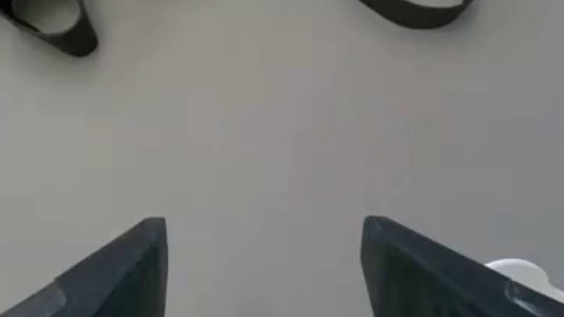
What's the camera's distance to the surface at x=40, y=308 (mm)? Number only. -> 63
What's the range from the camera to the surface at x=250, y=113 (mm)? Number only. -> 208
closer one? the surface at x=49, y=115 / the surface at x=483, y=55 -> surface at x=49, y=115
Relative to the camera, is the surface at x=412, y=297 farther off than the surface at x=310, y=233? -> No.
Need depth of the surface at x=396, y=280 from the camera. Answer in mm. Number only. -> 92
